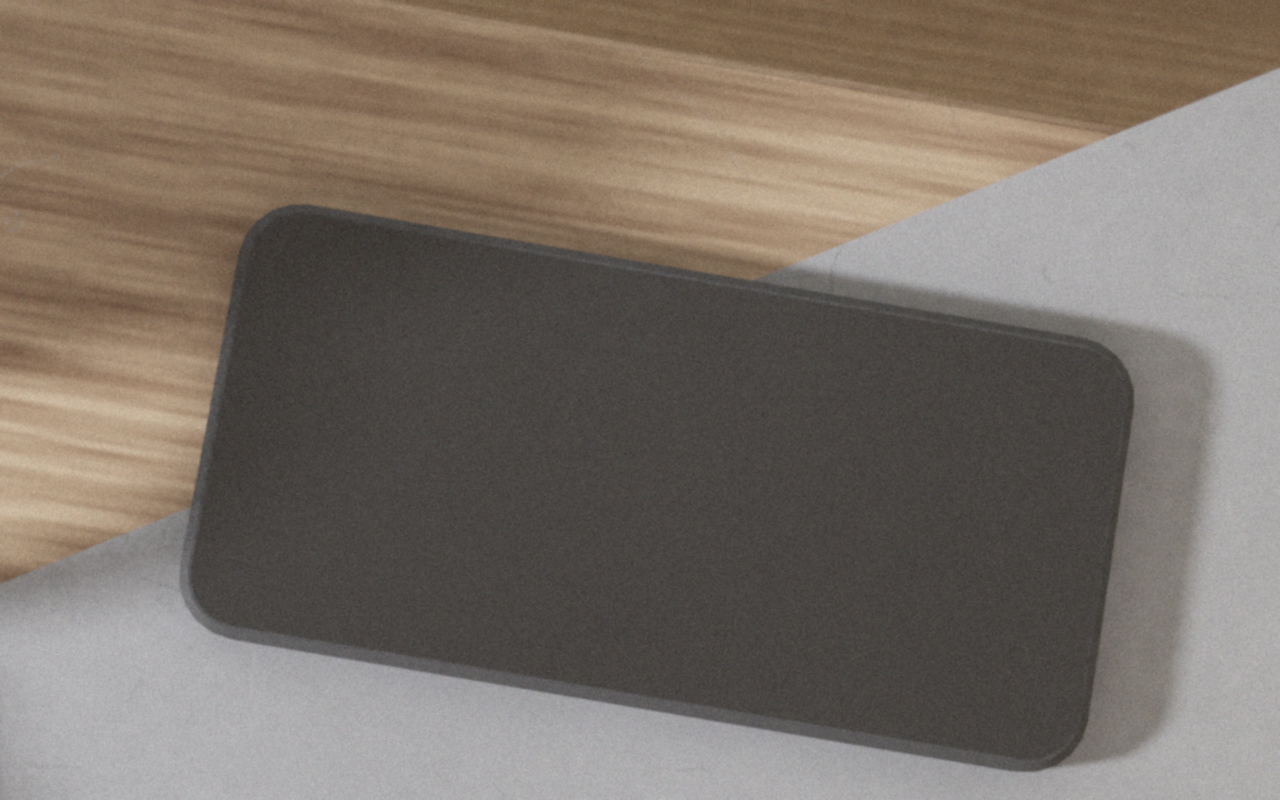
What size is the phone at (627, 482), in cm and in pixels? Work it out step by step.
True size ≈ 14.8 cm
Endpoints: (209, 411), (1110, 566)
Size in pixels = √((1110 − 209)² + (566 − 411)²) = 914 px
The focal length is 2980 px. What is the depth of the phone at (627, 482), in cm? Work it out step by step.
Distance from the camera = focal length × true size ÷ size in pixels = 2980 × 14.8 ÷ 914 = 48.3 cm
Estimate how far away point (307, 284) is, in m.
0.483
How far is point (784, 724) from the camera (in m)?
0.478
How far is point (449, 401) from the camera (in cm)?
48.2
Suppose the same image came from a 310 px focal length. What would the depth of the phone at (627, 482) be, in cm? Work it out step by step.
Distance from the camera = focal length × true size ÷ size in pixels = 310 × 14.8 ÷ 914 = 5.0 cm
